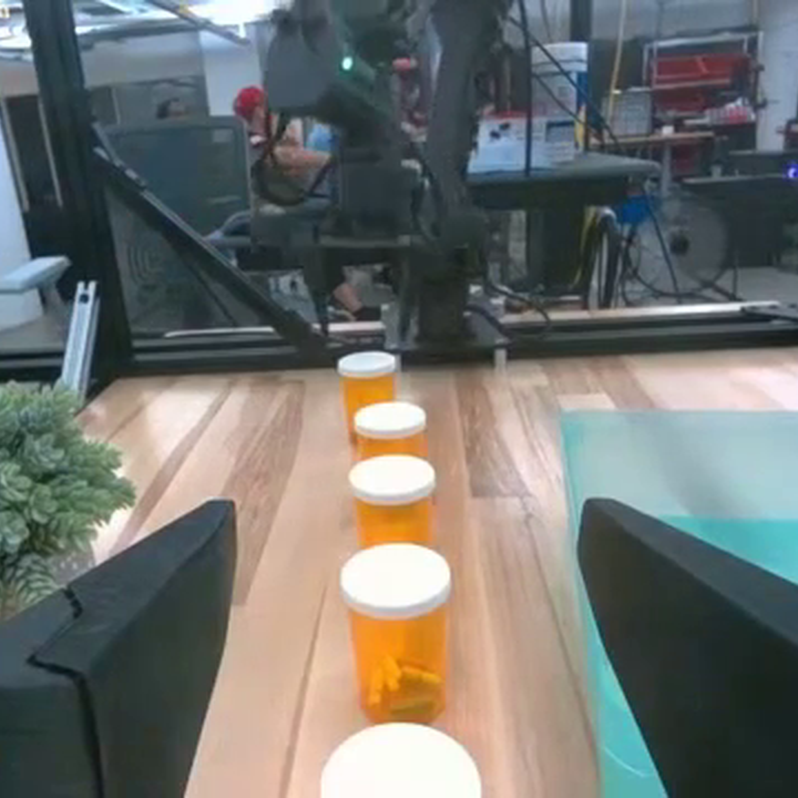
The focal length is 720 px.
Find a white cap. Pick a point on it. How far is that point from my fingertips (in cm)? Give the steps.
Where the fingertips would meet: at (409, 524), depth ≈ 10.9 cm
White cap: at (400, 761), depth ≈ 21.3 cm
Ahead = object depth - fingertip depth = 21.3 - 10.9 = 10.4 cm
Right of the fingertips ≈ 0.8 cm
Down from the fingertips ≈ 8.9 cm
Total distance = sqrt(ahead^2 + right^2 + down^2) = sqrt(10.4^2 + 0.8^2 + 8.9^2) = 13.7 cm
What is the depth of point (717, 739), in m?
0.073
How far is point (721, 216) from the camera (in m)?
3.290
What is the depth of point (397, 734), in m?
0.222
